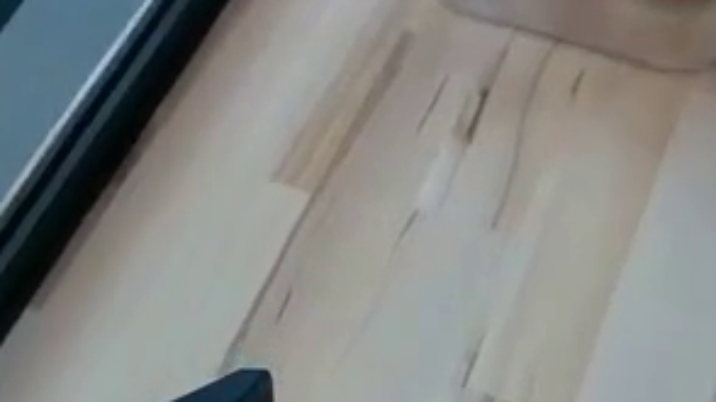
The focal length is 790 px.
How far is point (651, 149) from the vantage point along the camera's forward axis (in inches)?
11.88

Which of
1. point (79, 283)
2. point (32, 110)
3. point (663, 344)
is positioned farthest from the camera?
point (32, 110)

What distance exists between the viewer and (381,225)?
1.050 ft

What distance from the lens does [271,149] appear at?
357mm

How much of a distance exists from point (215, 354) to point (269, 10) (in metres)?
0.176

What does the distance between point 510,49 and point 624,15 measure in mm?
51

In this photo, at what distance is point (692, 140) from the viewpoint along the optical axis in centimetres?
29.8

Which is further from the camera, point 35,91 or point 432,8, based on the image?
point 35,91

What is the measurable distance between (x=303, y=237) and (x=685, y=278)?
0.151m

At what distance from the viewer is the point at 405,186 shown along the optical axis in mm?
327

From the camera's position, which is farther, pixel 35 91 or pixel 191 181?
pixel 35 91

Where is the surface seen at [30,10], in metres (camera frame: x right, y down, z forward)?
(-0.707, -0.411, 1.913)

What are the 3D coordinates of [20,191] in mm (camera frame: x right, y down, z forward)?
(-141, -3, 363)

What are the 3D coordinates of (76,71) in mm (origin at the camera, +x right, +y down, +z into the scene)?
(-567, -260, 1764)

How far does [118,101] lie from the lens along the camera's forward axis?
377 mm

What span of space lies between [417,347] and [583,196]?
3.42 inches

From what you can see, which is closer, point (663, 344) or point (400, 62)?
point (663, 344)

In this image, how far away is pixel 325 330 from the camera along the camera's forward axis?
0.303 m

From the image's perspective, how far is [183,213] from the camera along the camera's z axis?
0.353m

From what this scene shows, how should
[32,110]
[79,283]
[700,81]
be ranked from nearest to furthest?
1. [700,81]
2. [79,283]
3. [32,110]

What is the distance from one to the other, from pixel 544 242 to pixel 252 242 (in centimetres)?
12.0

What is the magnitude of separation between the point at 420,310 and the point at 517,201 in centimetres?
5.8

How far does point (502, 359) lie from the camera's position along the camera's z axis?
10.84 inches
